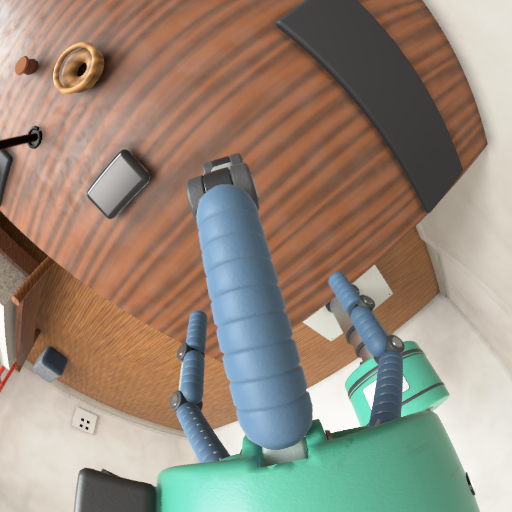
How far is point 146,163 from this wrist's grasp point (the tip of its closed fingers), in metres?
0.27

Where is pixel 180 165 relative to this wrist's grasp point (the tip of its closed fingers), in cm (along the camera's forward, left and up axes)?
(14.9, 11.7, 14.6)

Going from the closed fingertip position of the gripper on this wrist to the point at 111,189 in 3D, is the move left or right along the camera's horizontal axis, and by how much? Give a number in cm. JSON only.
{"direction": "left", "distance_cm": 22.7}

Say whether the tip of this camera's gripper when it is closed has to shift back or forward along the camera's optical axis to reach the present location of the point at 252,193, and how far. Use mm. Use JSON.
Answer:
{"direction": "back", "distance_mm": 118}

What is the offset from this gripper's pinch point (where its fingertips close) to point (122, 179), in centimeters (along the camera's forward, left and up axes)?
(12.3, 20.4, 12.3)

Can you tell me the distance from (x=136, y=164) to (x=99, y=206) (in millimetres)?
97

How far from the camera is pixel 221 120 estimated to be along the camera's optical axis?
0.30 metres

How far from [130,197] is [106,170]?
60mm

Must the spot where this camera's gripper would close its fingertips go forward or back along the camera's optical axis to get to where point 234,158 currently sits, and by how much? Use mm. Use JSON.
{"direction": "back", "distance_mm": 82}

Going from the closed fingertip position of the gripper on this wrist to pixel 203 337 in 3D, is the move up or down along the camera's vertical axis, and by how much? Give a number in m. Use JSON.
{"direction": "down", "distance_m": 0.057}

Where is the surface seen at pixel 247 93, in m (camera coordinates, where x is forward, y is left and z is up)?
(0.282, 0.012, 0.238)

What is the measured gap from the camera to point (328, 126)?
1.047 ft

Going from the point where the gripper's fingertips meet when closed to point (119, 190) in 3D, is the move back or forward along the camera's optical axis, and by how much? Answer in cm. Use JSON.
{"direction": "forward", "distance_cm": 13.1}

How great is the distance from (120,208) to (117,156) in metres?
0.09

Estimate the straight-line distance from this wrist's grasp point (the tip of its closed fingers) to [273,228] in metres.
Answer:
0.23

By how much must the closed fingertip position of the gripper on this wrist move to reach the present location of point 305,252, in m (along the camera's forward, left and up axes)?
(0.260, -0.094, 0.013)

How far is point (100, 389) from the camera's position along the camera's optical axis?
1978 millimetres

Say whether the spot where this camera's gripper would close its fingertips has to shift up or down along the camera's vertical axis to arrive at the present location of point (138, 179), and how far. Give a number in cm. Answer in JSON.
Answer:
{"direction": "up", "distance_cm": 12.1}

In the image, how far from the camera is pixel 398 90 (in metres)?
0.27

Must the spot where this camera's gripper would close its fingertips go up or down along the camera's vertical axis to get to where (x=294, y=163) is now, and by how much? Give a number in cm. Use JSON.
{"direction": "up", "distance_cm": 15.4}
